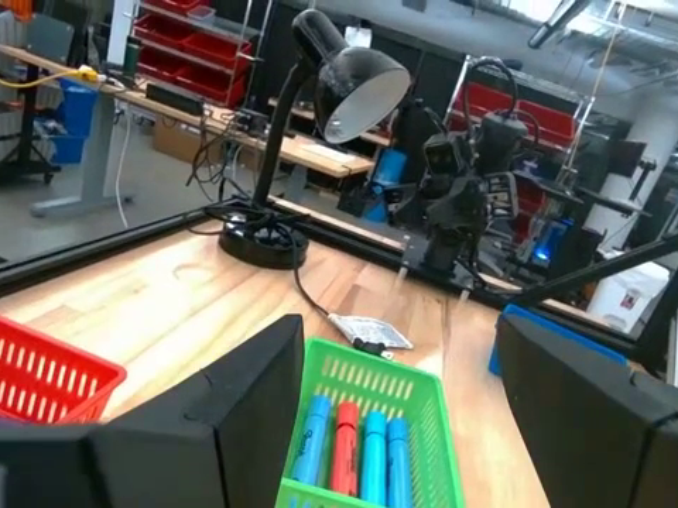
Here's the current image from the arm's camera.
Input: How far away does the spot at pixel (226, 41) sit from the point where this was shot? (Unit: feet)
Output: 15.0
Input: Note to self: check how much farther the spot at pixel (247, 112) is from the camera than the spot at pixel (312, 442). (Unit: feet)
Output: 5.9
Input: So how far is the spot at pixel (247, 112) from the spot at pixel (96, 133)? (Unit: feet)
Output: 3.4
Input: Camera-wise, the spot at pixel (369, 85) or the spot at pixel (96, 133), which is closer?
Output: spot at pixel (369, 85)
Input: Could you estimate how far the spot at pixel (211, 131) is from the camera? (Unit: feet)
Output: 6.6
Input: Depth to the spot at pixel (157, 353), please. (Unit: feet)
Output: 1.3
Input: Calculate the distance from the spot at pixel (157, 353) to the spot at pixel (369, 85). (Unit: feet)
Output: 1.2
